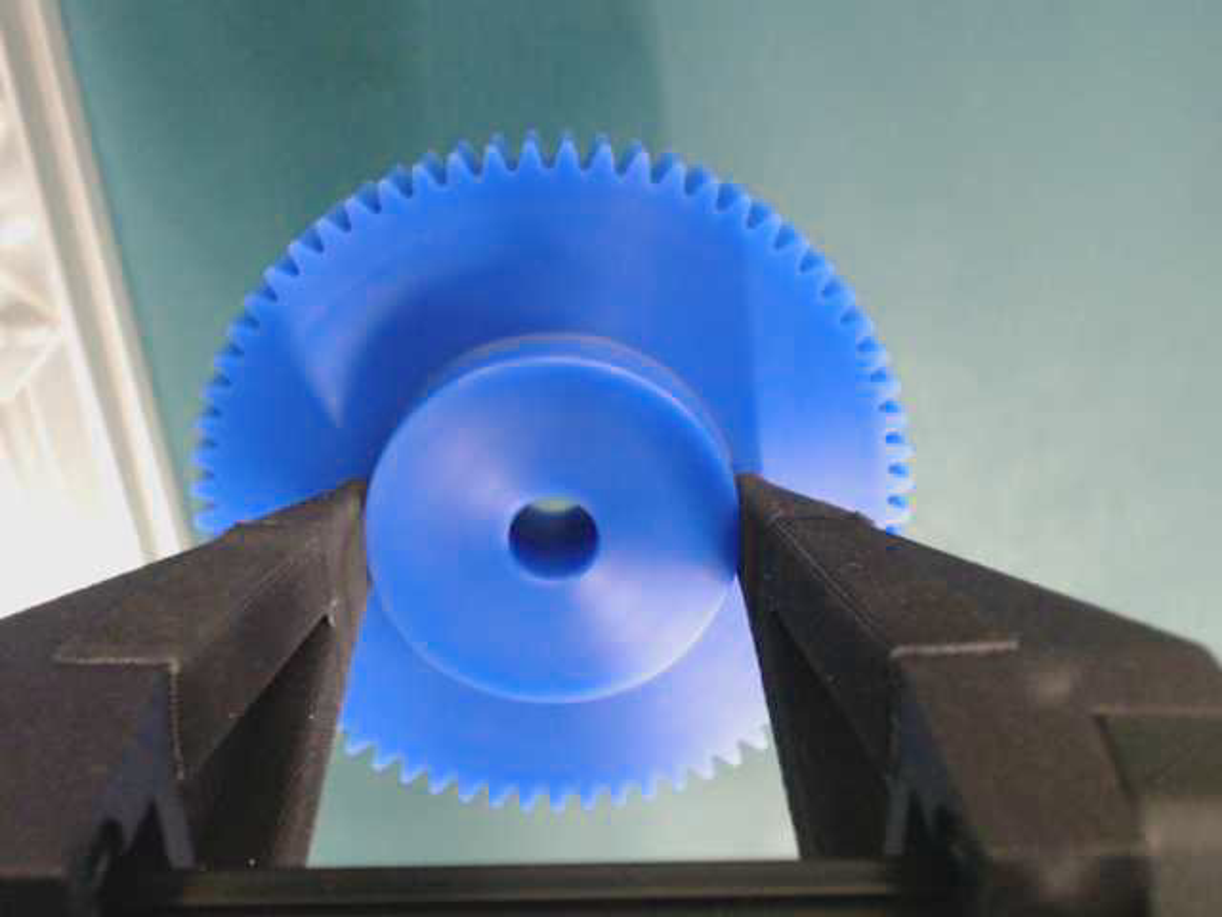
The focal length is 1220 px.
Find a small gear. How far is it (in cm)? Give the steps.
Position in the image: (550, 537)
Endpoints: (376, 183), (746, 742)
Size in pixels = √((746 - 376)² + (742 - 183)²) = 670 px
Physical size ≈ 9.4 cm
Depth = focal length · physical size / size in pixels = 1220 · 9.4 / 670 = 17.1 cm
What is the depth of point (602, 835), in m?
0.298
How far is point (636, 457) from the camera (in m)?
0.151
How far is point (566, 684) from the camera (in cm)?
16.2
